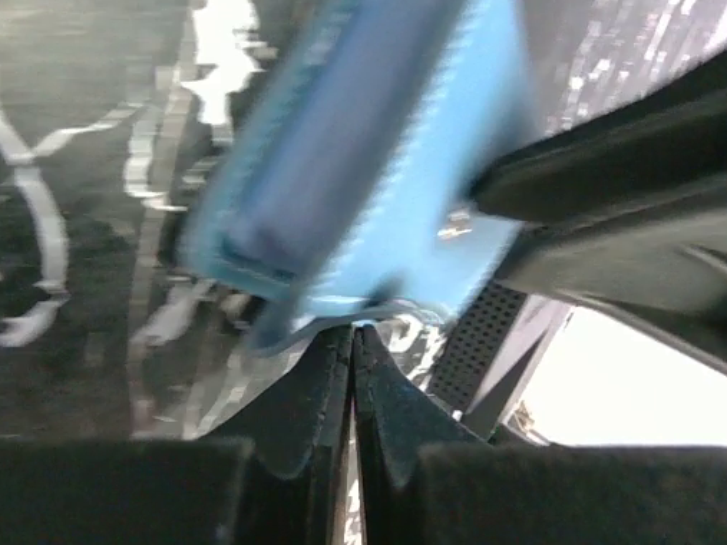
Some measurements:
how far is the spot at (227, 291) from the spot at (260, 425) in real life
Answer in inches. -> 1.9
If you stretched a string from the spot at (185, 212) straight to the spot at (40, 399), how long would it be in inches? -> 1.5
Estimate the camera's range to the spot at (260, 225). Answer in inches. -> 4.3
